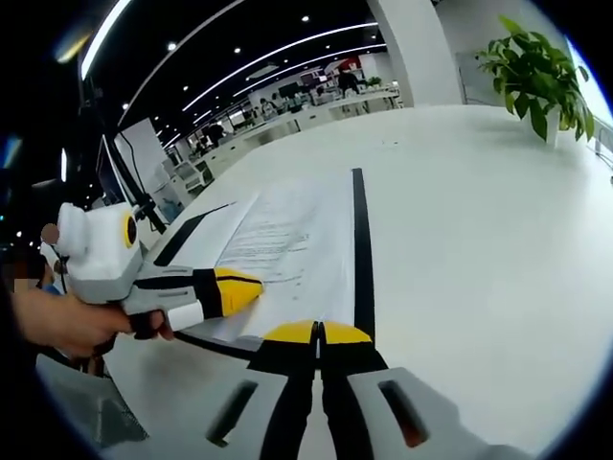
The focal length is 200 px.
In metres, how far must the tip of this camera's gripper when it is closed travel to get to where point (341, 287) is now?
0.04

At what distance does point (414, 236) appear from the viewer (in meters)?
0.19

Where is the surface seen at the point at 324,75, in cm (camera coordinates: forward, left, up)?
(380.5, -23.4, 387.7)

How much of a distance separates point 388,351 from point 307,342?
0.07 m

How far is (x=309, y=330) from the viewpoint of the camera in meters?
0.10

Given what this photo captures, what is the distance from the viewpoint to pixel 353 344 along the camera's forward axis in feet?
0.27

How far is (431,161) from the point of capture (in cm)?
29.0

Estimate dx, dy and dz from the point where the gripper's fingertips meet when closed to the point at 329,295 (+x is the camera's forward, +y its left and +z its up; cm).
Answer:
(3.0, -0.8, 1.3)

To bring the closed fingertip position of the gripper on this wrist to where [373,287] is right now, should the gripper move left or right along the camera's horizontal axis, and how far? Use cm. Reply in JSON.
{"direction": "right", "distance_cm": 4.5}

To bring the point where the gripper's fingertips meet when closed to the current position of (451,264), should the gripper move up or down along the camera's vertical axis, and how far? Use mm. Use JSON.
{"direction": "up", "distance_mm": 35}

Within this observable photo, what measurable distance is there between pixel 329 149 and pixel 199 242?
15.29 inches

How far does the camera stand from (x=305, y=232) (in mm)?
235

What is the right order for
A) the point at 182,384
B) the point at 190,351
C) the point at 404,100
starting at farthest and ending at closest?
the point at 404,100
the point at 190,351
the point at 182,384

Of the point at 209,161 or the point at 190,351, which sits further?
the point at 209,161

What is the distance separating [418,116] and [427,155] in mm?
428

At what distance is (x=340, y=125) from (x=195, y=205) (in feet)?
2.14

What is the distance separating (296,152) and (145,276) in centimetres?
56.4

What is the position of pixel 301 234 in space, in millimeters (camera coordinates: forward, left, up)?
(235, 15, 0)

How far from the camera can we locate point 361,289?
162mm

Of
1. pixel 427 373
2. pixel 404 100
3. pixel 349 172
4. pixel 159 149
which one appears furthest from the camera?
pixel 159 149

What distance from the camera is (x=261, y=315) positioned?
0.527ft

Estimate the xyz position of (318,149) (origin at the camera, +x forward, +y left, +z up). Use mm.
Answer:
(549, -11, 247)

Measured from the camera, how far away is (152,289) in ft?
0.40

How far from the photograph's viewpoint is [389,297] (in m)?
0.15

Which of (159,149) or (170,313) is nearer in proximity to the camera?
(170,313)

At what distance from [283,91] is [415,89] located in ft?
13.44
